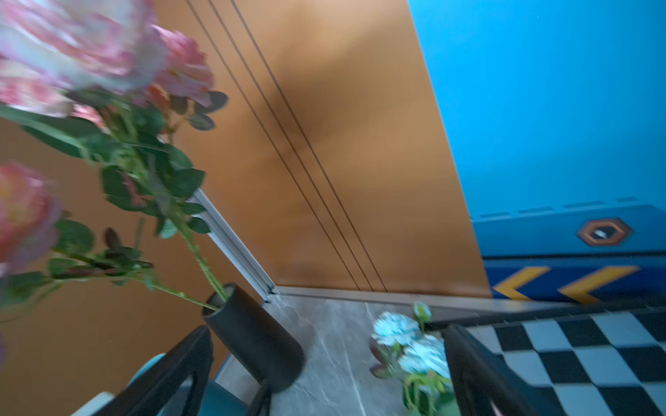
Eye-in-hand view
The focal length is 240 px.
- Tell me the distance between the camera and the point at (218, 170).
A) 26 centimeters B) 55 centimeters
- B) 55 centimeters
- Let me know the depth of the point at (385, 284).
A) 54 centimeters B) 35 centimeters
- A) 54 centimeters
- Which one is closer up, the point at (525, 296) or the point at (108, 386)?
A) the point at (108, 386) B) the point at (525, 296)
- B) the point at (525, 296)
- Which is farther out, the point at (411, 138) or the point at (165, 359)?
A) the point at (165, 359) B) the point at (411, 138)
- B) the point at (411, 138)
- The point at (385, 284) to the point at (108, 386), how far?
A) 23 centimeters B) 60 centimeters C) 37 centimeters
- B) 60 centimeters
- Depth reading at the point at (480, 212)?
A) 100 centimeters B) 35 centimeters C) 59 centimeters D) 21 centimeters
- B) 35 centimeters
